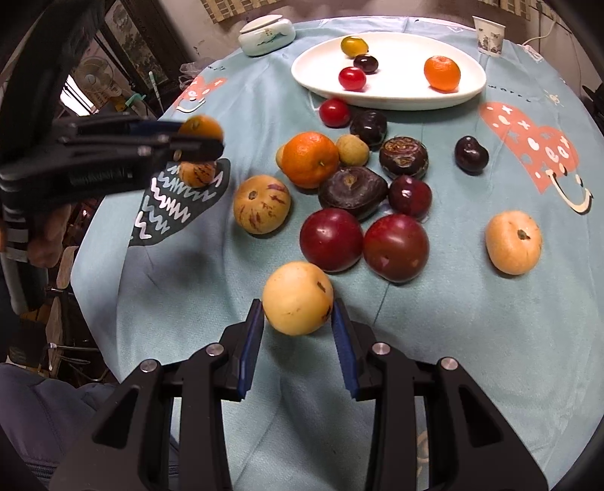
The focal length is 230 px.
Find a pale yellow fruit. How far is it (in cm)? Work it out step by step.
Pixel: (297, 298)
Opposite edges: (281, 333), (314, 264)
Span in pixels = √((314 − 281)² + (333 − 264)²) = 76 px
Real span ≈ 3.8 cm
Depth = focal length × real span ÷ span in pixels = 230 × 3.8 ÷ 76 = 11.5 cm
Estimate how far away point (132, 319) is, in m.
0.183
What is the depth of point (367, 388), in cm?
6.4
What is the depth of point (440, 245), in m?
0.136
